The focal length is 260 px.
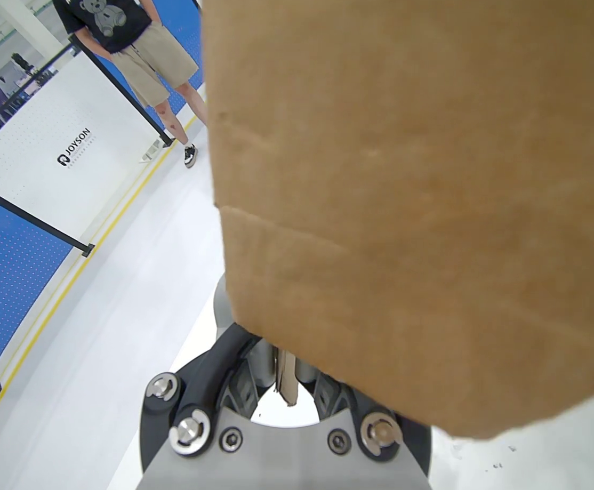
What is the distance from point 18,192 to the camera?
1749 mm

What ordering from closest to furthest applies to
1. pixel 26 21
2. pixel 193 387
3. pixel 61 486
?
pixel 193 387 → pixel 61 486 → pixel 26 21

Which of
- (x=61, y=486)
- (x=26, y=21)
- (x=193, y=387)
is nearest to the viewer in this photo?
(x=193, y=387)

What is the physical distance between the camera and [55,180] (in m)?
1.944

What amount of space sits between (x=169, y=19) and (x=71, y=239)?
2423 mm

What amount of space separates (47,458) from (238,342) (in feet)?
7.172

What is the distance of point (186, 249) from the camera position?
168.2cm

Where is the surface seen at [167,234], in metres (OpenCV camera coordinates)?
(-0.973, -0.082, 1.858)

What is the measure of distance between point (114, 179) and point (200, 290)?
5.724 feet

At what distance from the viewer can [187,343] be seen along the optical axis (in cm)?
41.5

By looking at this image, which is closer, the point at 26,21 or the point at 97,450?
the point at 97,450

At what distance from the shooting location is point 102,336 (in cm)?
154.6

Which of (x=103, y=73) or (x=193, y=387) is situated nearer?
(x=193, y=387)

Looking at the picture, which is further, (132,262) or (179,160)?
(179,160)

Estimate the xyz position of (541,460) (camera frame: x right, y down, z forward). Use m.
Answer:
(0.221, 0.191, 0.200)

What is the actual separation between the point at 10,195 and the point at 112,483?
2466 mm

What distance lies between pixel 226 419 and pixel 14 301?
2.890 metres

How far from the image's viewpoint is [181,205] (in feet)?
6.549

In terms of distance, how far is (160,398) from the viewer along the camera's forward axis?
0.065m

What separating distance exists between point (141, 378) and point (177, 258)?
2.457 ft

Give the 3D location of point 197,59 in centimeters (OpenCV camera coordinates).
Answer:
(-113.2, -210.9, 287.4)

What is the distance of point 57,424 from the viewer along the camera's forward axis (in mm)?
1294

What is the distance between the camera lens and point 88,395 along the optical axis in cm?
132.3
